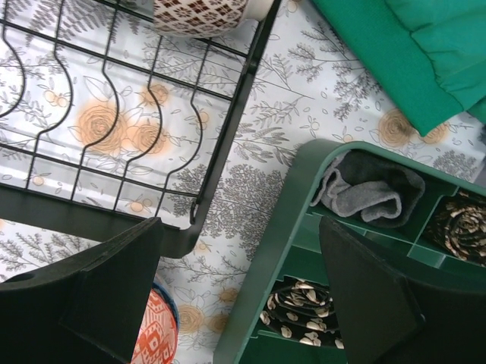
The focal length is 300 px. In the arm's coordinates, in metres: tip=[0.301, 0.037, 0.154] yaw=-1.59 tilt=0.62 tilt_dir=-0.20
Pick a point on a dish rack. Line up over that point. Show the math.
Dish rack: at (225, 136)
Spot straight below the gripper: (223, 166)
Error right in the image ~ 0.000 m
Error up in the image ~ 0.030 m
Image right, in the arm's axes = (cos(yaw), sin(yaw)) = (cos(-1.59), sin(-1.59)) = (-0.019, -1.000)
Image up, in the arm's axes = (-sin(yaw), cos(yaw)) = (1.000, -0.019)
Move = error right * image right + error up * image up = 0.000 * (-0.019, -1.000) + 0.030 * (1.000, -0.019) = (0.030, -0.001) m
Goal = tip + move = (0.301, 0.037) + (0.030, -0.001) = (0.331, 0.036) m
Length of the move = sqrt(0.030**2 + (-0.001)**2) = 0.030 m
Lined up already (within 0.02 m)? 0.030 >= 0.02, so no
